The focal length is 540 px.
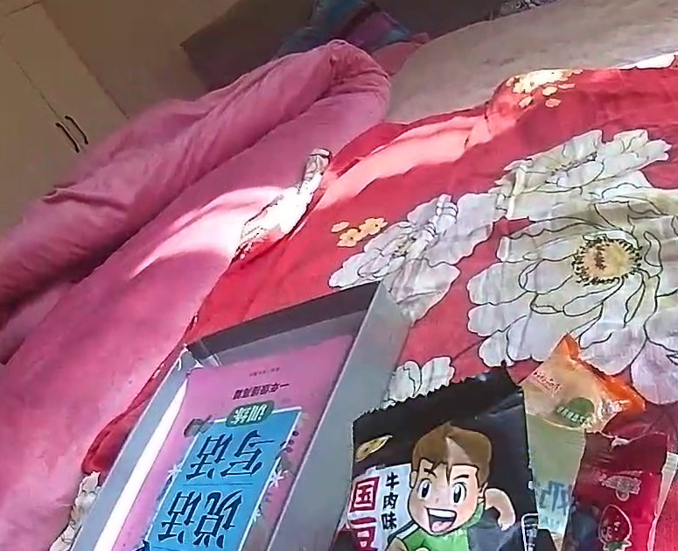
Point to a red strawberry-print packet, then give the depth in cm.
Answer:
(620,519), 11.5 cm

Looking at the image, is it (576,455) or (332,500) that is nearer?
(576,455)

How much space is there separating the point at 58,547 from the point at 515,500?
0.547 meters

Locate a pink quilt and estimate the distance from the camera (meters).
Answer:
(148,208), 0.869 meters

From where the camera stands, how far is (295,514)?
23.2 cm

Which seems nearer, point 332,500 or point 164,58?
point 332,500

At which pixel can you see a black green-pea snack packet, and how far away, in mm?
(443, 528), 96 mm

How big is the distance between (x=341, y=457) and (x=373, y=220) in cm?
30.0

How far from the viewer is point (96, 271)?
0.792 meters

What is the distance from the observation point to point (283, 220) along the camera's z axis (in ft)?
2.229

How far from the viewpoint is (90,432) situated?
19.79 inches

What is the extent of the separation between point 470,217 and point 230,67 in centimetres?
225.3

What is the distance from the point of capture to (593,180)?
1.155 feet

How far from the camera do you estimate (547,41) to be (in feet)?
2.996

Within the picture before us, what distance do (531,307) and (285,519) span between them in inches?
6.75

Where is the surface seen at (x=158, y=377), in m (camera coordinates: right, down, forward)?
(-0.190, 0.096, 0.532)

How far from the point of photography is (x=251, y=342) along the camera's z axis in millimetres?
436

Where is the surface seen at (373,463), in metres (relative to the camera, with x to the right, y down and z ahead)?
(0.007, 0.041, 0.113)

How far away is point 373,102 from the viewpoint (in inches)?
38.34

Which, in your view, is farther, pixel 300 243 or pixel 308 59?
pixel 308 59
